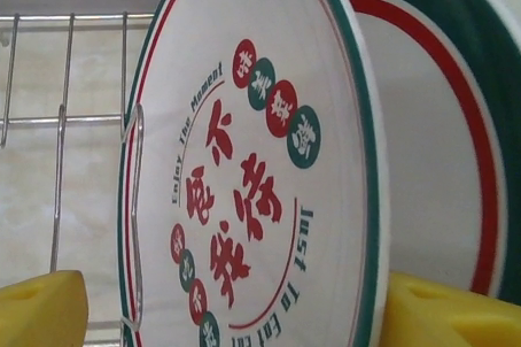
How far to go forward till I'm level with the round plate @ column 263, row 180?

0.046 m.

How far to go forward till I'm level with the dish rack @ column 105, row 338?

0.088 m.

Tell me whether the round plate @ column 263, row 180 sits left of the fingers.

Nope.

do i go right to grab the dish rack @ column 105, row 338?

Nope.

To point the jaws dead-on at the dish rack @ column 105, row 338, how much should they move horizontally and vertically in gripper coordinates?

Left 0.059 m, down 0.125 m.

